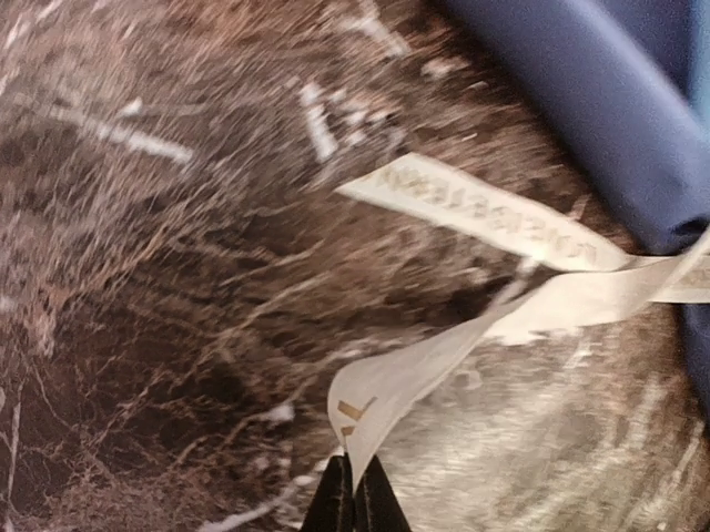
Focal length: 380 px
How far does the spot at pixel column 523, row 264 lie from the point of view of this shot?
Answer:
14.9 centimetres
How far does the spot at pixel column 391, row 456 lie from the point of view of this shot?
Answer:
12.3 centimetres
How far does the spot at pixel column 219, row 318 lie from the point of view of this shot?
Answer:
12.5 centimetres
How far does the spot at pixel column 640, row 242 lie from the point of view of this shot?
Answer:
15.4 centimetres
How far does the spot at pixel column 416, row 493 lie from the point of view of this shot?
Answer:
12.1 centimetres
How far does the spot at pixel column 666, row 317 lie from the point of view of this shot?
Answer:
16.0 centimetres
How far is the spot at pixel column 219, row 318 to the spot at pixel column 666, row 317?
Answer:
22.7 centimetres
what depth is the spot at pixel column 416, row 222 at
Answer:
14.5 centimetres
